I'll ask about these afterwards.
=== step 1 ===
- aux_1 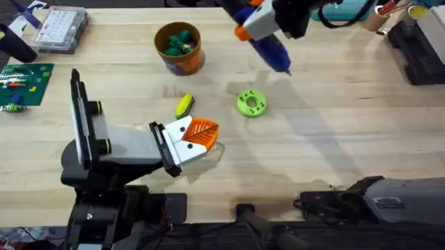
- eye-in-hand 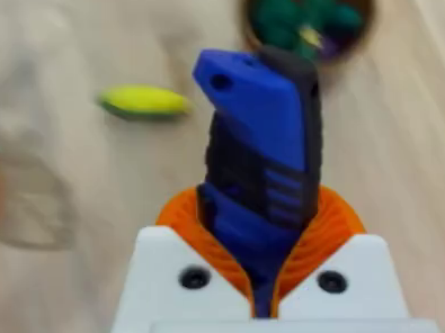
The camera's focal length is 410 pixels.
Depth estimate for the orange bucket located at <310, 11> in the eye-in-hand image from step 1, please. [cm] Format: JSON {"value_cm": 45.5}
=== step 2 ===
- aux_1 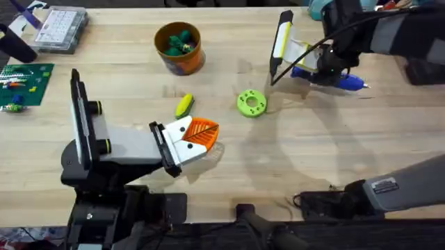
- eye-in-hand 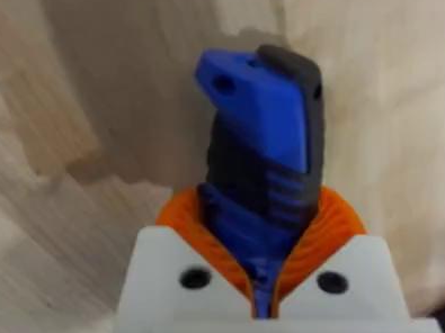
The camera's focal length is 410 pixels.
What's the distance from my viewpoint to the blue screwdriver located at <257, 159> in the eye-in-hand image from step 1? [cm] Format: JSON {"value_cm": 14.8}
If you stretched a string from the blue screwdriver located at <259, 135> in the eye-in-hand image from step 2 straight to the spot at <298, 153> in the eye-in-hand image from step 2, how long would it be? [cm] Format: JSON {"value_cm": 1.5}
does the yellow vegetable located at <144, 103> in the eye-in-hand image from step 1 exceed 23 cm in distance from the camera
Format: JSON {"value": true}
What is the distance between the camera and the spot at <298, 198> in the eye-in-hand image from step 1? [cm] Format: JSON {"value_cm": 15.0}
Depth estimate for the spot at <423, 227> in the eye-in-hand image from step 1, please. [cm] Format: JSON {"value_cm": 47.1}
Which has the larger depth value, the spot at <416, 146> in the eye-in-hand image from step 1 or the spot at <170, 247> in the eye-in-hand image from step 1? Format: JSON {"value": "spot at <416, 146> in the eye-in-hand image from step 1"}
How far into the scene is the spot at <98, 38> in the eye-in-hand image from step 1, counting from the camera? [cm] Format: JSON {"value_cm": 47.6}
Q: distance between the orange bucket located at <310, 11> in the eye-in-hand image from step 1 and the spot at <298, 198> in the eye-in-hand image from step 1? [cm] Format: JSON {"value_cm": 36.4}
